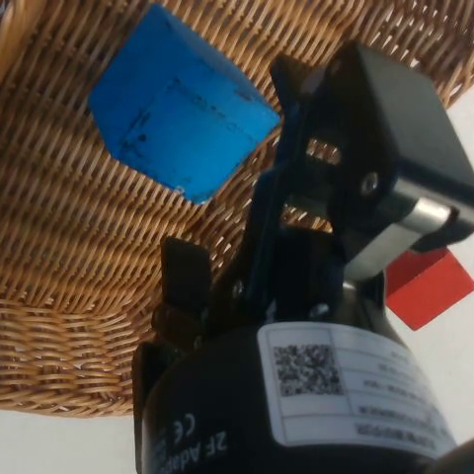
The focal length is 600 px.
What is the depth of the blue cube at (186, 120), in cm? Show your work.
True size ≈ 6.8 cm
Edges: (111, 61), (241, 163)
Apparent size = √((241 − 111)² + (163 − 61)²) = 165 px
Distance from the camera = focal length × true size / apparent size = 600 × 6.8 / 165 = 24.7 cm
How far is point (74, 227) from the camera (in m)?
0.31
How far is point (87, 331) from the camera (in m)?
0.35
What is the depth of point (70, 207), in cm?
30.3
